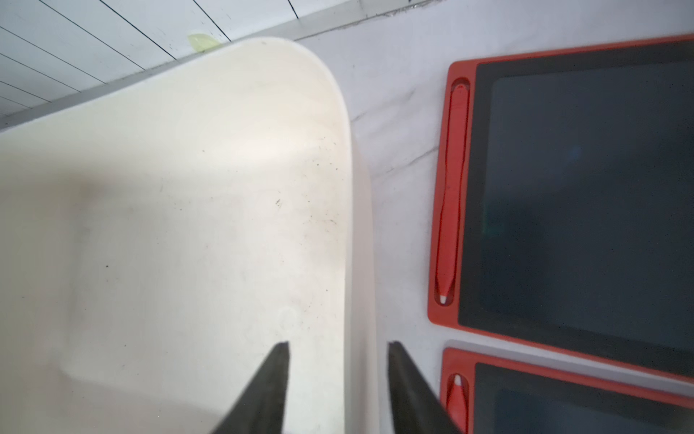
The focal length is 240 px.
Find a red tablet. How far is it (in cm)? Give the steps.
Pixel: (562, 266)
Opposite edges: (560, 50), (560, 351)
Size in pixels = 351 − 50 = 301 px
Real size ≈ 14.1 cm
Depth = focal length × real size / size in pixels = 240 × 14.1 / 301 = 11.2 cm
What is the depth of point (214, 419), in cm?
16.5
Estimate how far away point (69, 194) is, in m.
0.244
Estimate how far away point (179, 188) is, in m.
0.203
